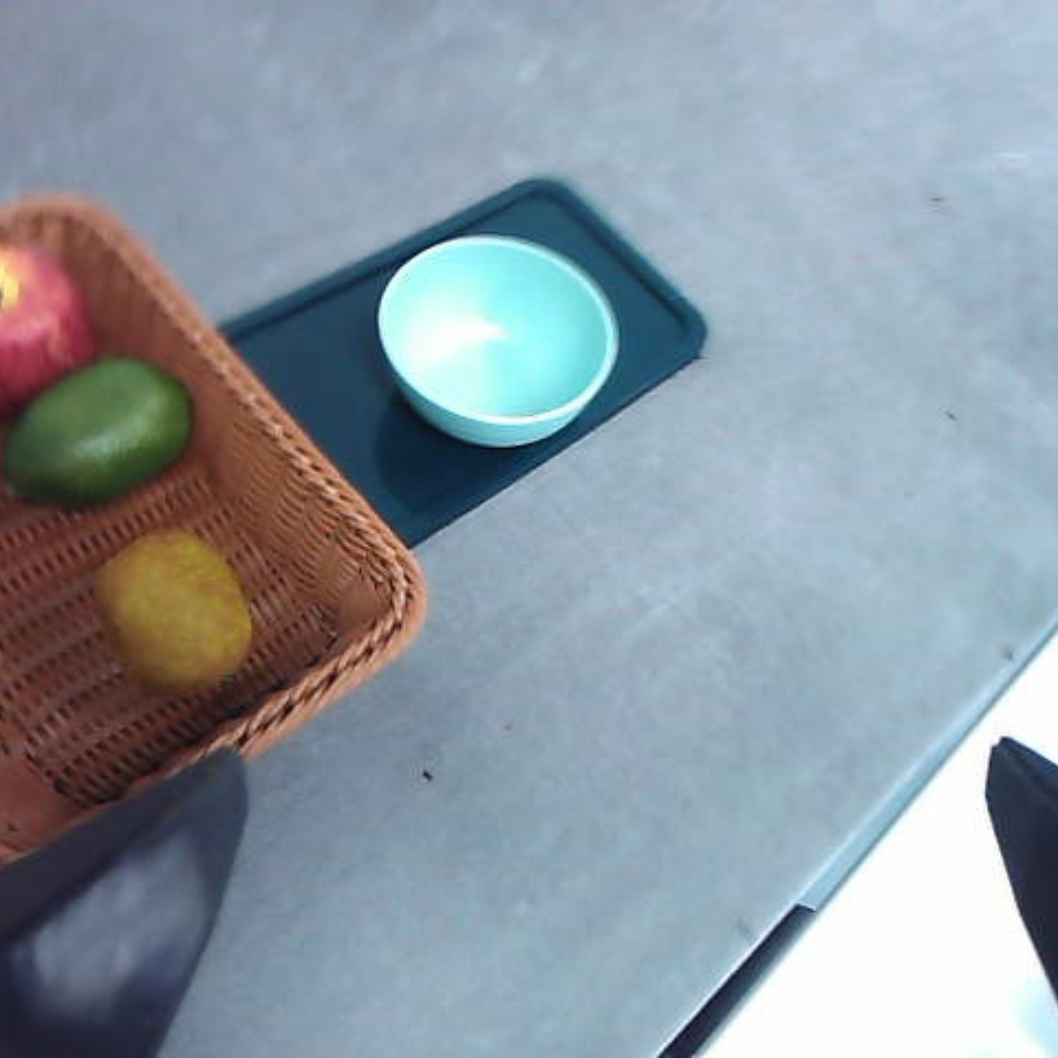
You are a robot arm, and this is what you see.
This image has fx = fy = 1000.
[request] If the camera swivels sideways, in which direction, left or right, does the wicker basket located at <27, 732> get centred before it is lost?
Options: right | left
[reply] left
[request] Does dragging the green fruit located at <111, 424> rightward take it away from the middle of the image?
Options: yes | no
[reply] no
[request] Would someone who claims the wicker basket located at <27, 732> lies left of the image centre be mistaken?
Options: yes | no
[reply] no
